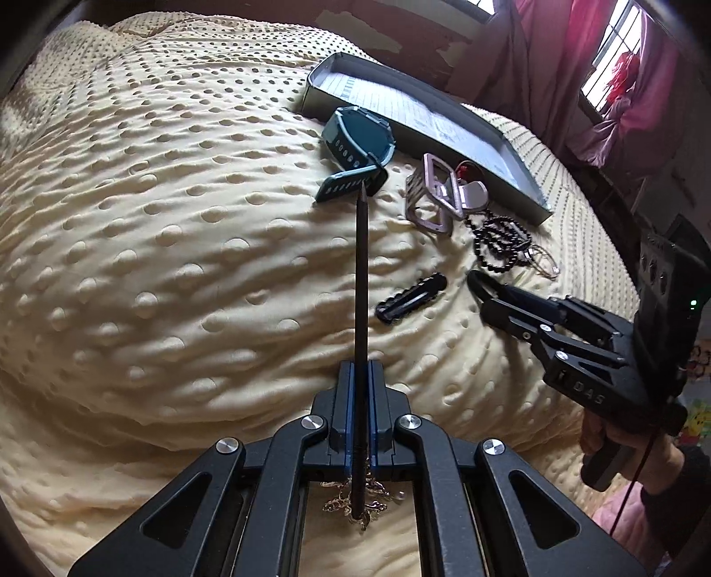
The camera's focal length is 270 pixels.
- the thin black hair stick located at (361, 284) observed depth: 4.8 inches
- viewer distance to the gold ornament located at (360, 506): 3.9 inches
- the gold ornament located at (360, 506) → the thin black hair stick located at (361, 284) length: 4.1 inches
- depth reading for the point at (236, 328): 4.0 inches
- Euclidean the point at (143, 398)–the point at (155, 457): 1.6 inches
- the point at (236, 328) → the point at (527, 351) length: 7.1 inches
